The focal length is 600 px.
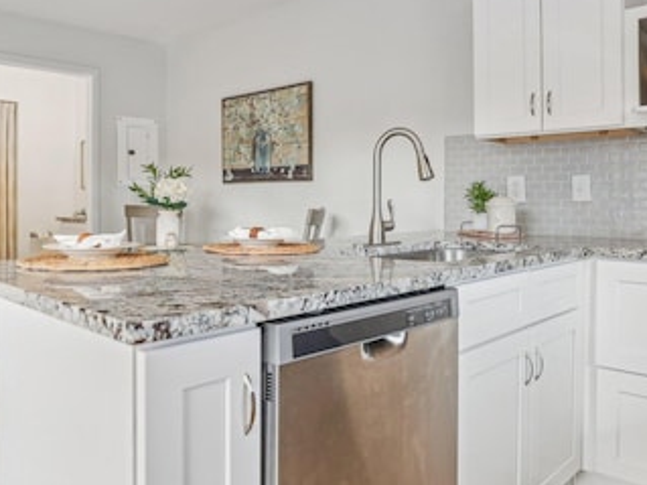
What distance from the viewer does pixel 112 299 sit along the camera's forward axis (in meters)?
0.98

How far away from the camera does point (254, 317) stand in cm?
95

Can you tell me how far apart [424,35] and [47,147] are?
4.24 metres

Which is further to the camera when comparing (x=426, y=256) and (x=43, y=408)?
(x=426, y=256)

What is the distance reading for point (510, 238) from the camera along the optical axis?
105 inches

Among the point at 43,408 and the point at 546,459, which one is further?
the point at 546,459

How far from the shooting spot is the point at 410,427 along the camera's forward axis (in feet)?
4.32

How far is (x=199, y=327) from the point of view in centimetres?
87

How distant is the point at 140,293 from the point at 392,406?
564 mm

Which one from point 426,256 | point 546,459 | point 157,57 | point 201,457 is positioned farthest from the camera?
point 157,57

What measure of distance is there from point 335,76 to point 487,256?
2.15 meters

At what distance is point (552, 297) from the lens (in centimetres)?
196

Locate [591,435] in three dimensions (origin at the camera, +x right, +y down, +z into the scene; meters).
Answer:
(0.91, 0.66, 2.20)

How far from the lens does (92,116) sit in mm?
4440

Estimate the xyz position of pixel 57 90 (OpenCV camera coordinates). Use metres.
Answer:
(-2.75, -1.57, 5.84)

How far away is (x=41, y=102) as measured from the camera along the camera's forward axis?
18.9ft

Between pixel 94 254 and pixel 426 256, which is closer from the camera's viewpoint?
pixel 94 254

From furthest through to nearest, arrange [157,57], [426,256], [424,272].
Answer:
[157,57] > [426,256] > [424,272]

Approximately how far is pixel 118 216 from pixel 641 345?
12.5 ft

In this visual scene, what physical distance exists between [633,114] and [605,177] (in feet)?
1.32

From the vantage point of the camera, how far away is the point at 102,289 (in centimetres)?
109

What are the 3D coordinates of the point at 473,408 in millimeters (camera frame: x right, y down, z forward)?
(371, 415, 1572)

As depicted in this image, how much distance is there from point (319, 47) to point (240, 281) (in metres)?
2.89
